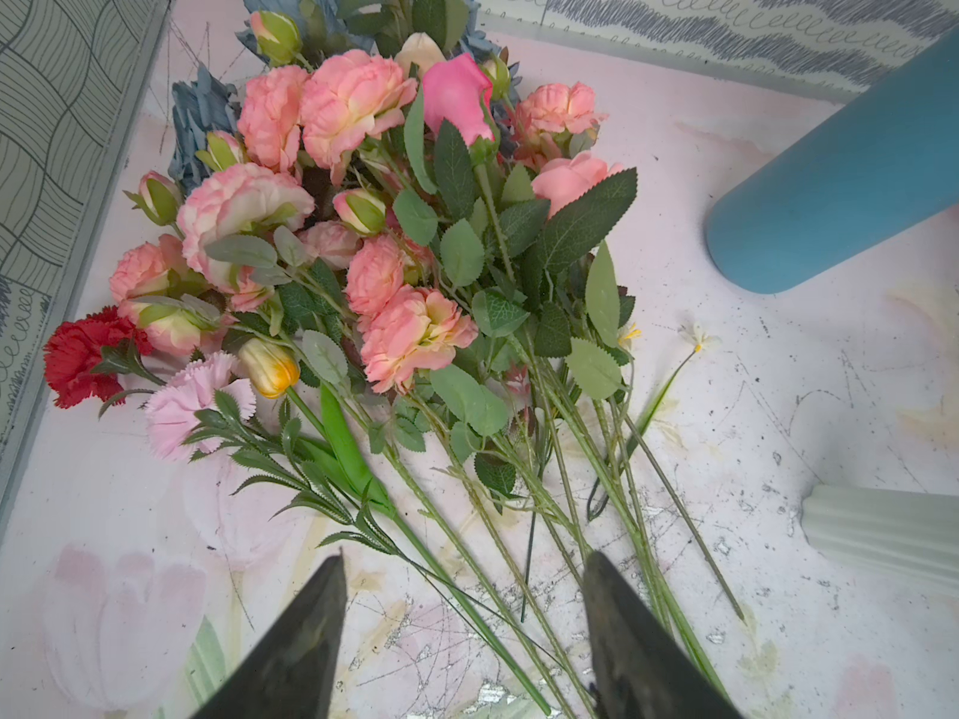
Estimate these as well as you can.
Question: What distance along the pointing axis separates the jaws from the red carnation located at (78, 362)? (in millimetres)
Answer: About 164 millimetres.

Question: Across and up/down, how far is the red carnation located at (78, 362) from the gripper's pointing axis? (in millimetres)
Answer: Shift 247 millimetres to the left and 35 millimetres down.

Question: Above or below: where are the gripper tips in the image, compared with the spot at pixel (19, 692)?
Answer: The gripper tips appear above the spot at pixel (19, 692) in the image.

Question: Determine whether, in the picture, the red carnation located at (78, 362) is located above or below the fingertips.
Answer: The red carnation located at (78, 362) appears above the fingertips in the picture.

